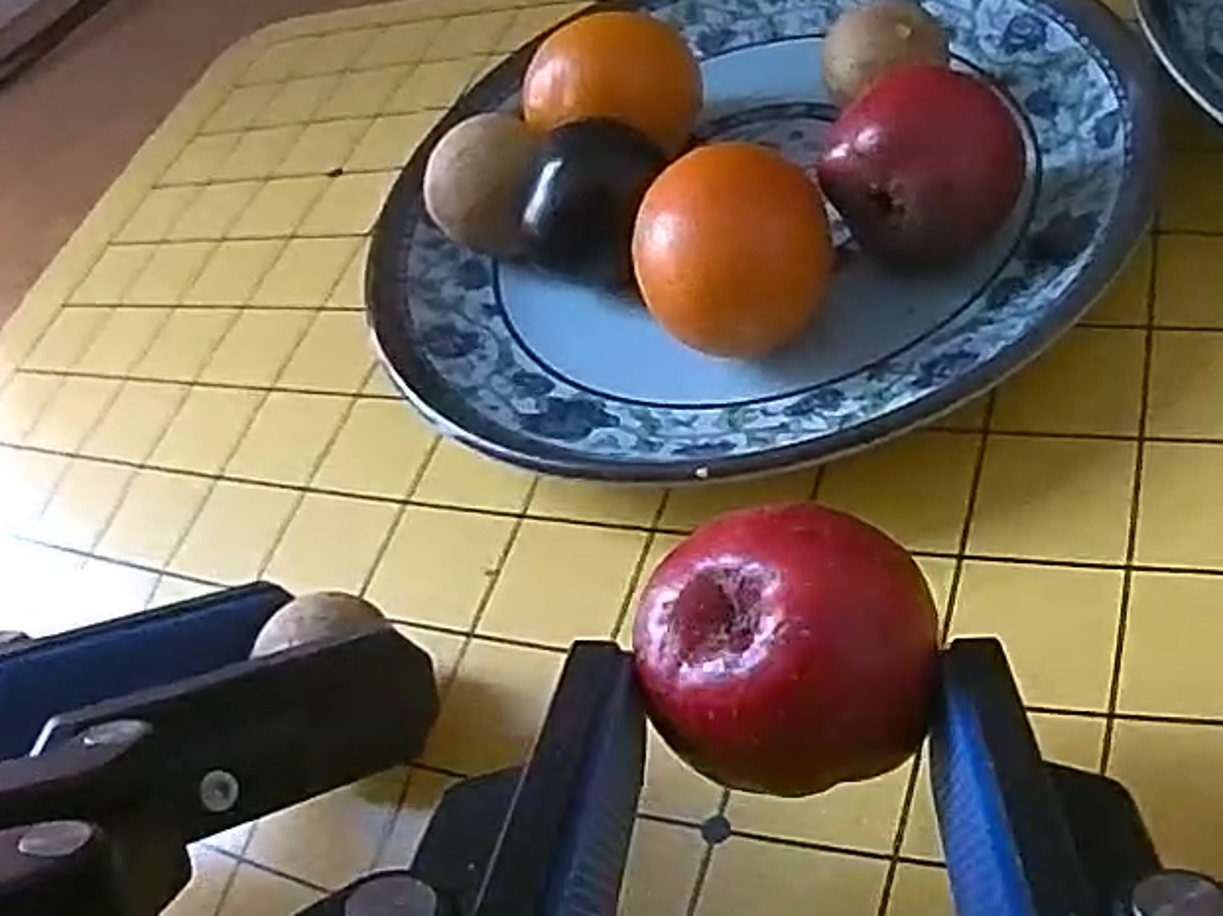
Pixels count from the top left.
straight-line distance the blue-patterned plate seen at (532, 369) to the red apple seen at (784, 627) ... 10.9 cm
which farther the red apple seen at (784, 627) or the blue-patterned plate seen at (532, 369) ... The blue-patterned plate
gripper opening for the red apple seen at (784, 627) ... 2.9 cm
